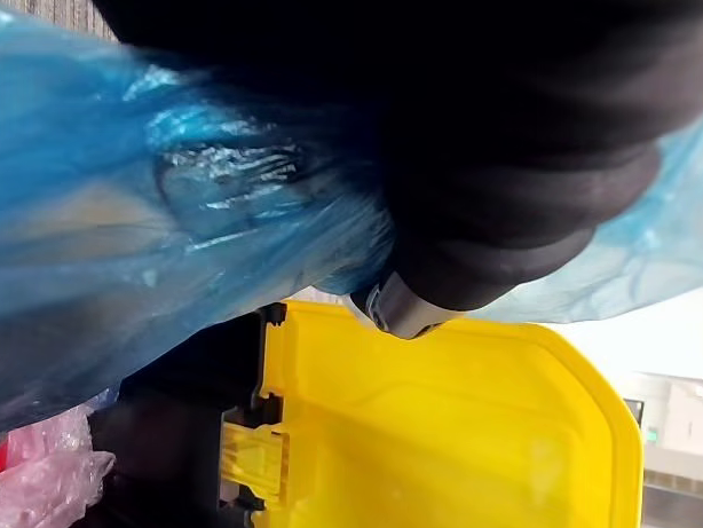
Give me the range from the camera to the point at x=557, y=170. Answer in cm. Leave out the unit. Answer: 6.4
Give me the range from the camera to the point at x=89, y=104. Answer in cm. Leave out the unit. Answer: 7.2
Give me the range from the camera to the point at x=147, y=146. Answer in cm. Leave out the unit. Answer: 7.7
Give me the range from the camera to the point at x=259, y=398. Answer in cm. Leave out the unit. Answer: 28.7
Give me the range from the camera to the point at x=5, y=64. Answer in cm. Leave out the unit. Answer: 6.6
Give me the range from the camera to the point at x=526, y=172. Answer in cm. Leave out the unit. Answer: 6.5
